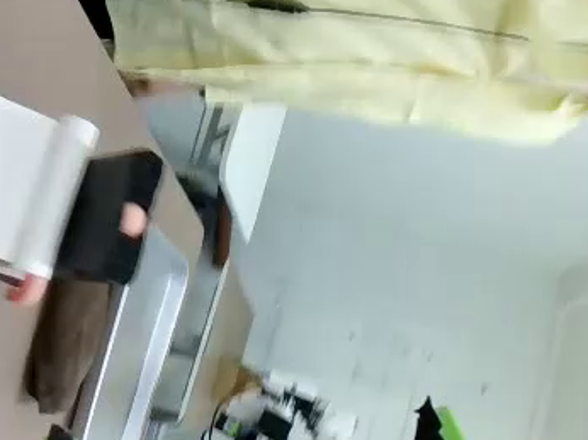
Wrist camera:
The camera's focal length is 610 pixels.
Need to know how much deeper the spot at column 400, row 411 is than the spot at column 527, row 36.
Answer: 3.05 m
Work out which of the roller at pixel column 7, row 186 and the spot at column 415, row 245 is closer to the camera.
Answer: The roller at pixel column 7, row 186
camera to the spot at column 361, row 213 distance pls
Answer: 4.00 m
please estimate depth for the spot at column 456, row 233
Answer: 3.75 m
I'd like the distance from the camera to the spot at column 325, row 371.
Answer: 3.79 m
